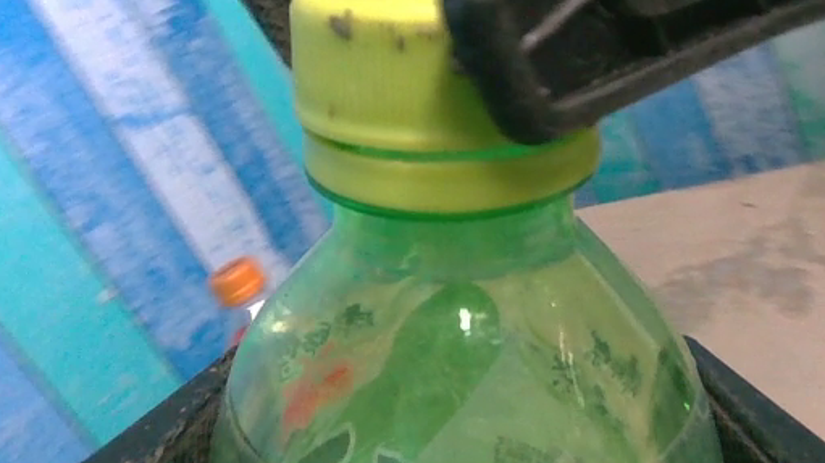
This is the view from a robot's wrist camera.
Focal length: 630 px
The yellow-green cap located at (x=376, y=112) is staying where it is; to get the orange cap located at (x=236, y=281) there, must it go farther from the camera or closer to it? Answer: closer
Down or up in the picture: which way must the orange cap located at (x=236, y=281) go to end up at the yellow-green cap located at (x=376, y=112)? Answer: up
To end up at the yellow-green cap located at (x=376, y=112), should the orange cap located at (x=236, y=281) be nudged left or right? Answer: right
Is the orange cap located at (x=236, y=281) too wide for fingers limited to a 3 inches opening? Yes or no? Answer: no
hey, in this photo is the tall green bottle on the left or right side of the orange cap located at (x=236, y=281)? Answer: right
For the tall green bottle to reach the orange cap located at (x=236, y=281), which depth direction relative to the camera is needed: farther or closer? Answer: farther
